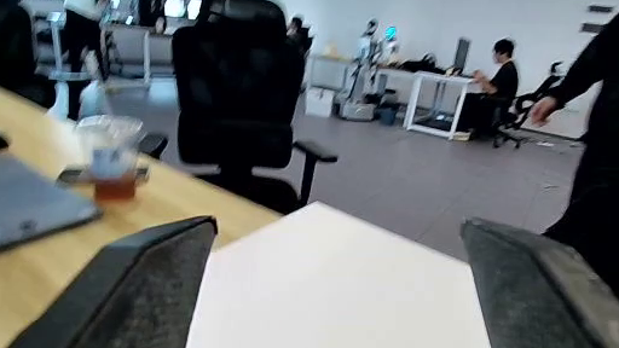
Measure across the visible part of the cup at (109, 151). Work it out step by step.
Real span ≈ 13.2 cm
Edge pixels: (109, 116), (109, 198)
Span in the image = 198 − 116 = 82 px
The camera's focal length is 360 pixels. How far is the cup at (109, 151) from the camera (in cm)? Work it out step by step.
Depth = focal length × real span ÷ span in the image = 360 × 13.2 ÷ 82 = 58.0 cm
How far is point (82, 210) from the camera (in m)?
0.542
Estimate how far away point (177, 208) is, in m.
0.598
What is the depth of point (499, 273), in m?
0.077
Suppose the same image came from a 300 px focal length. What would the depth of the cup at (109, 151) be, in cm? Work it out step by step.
Depth = focal length × real span ÷ span in the image = 300 × 13.2 ÷ 82 = 48.3 cm
